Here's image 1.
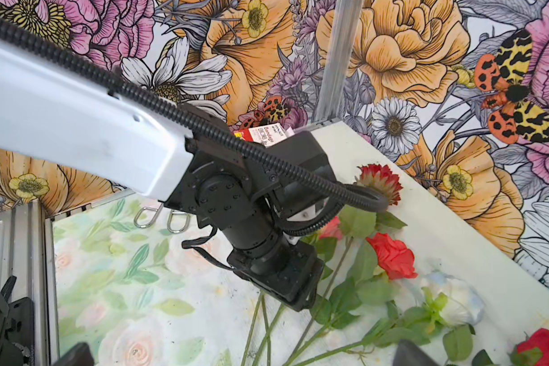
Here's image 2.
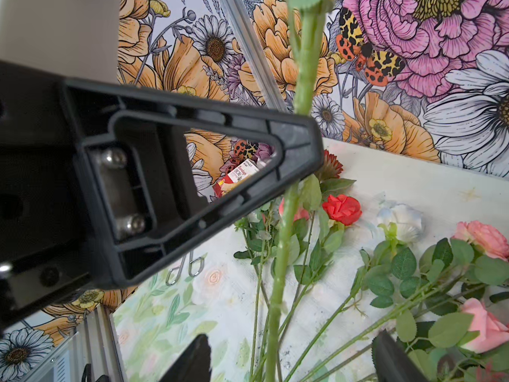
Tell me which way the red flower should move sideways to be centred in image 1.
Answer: left
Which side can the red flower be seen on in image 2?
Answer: right
